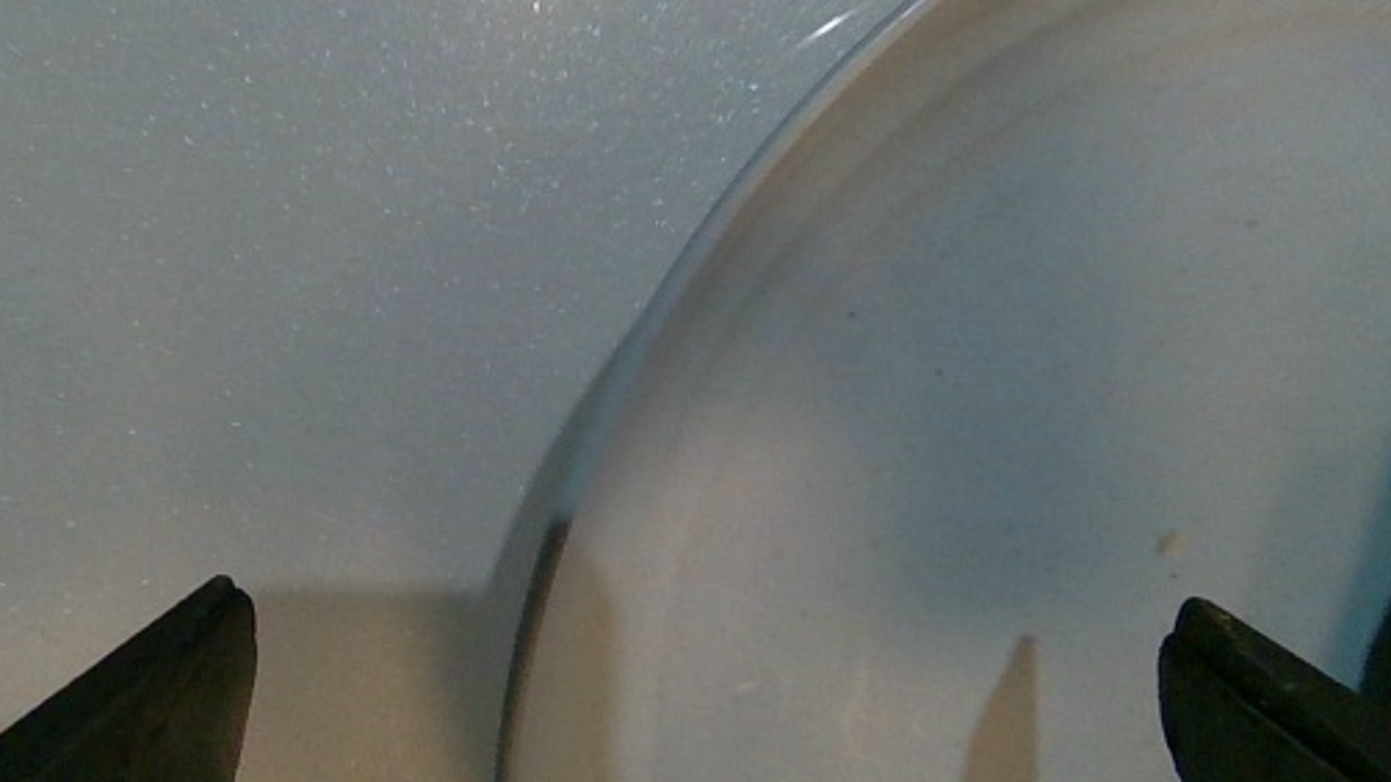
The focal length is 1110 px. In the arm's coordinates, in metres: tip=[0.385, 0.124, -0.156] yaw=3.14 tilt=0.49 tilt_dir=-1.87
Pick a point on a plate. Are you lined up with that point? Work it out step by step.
Plate: at (1085, 321)
Where the gripper would land: (660, 587)
Offset right in the picture: about 0.045 m
Offset up in the picture: about 0.030 m
Picture right, in the arm's axes = (cos(yaw), sin(yaw)) = (cos(3.14), sin(3.14)) = (-1.000, 0.002)
Picture up, in the arm's axes = (-sin(yaw), cos(yaw)) = (-0.002, -1.000)
Move = offset right * picture right + offset up * picture up = 0.045 * (-1.000, 0.002) + 0.030 * (-0.002, -1.000) = (-0.045, -0.030) m
Goal = tip + move = (0.385, 0.124) + (-0.045, -0.030) = (0.340, 0.094) m
Length of the move = sqrt((-0.045)^2 + (-0.030)^2) = 0.054 m
Lined up (within 0.02 m)? 0.054 >= 0.02, so no
